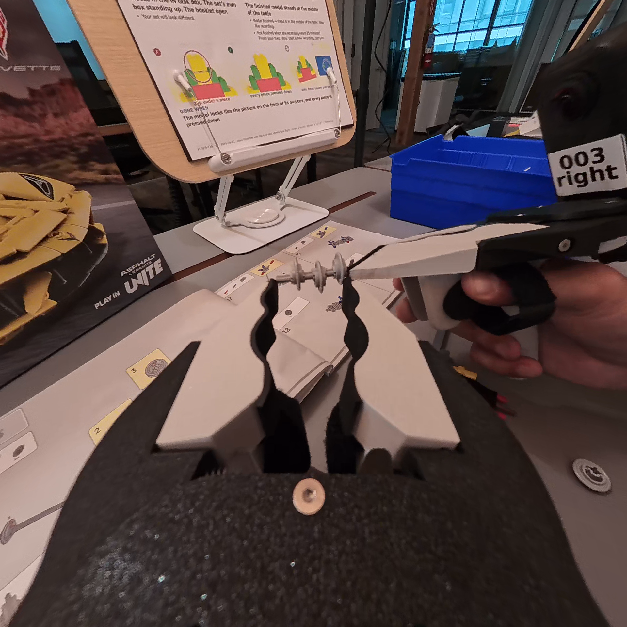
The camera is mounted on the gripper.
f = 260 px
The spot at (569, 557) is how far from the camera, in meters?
Approximately 0.046 meters.
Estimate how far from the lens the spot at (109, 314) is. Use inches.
Approximately 12.3 inches.
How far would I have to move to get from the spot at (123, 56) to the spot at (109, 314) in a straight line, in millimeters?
Approximately 268 millimeters.
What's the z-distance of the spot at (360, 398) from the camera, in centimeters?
Approximately 7.3 centimeters.
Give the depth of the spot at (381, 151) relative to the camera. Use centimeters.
Approximately 375.7 centimeters.
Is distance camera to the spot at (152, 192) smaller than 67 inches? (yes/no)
No.
